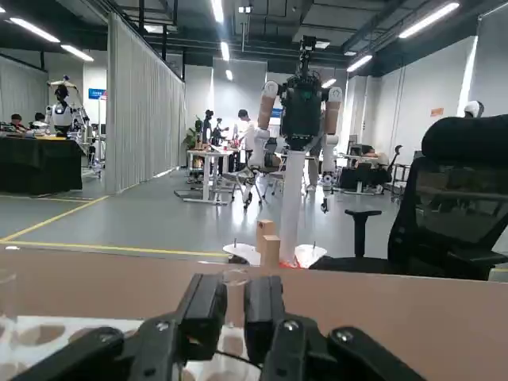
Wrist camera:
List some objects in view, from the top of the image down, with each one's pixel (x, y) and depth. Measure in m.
gray curtain: [489, 86], 4.993 m
gray curtain: [23, 88], 5.825 m
humanoid robot: [301, 98], 1.925 m
gray curtain: [146, 105], 5.628 m
humanoid robot: [65, 117], 4.981 m
white desk: [207, 155], 4.333 m
black cloth-covered table: [28, 166], 3.804 m
black office chair: [449, 221], 1.321 m
wooden block: [264, 227], 2.210 m
wooden block: [270, 254], 1.876 m

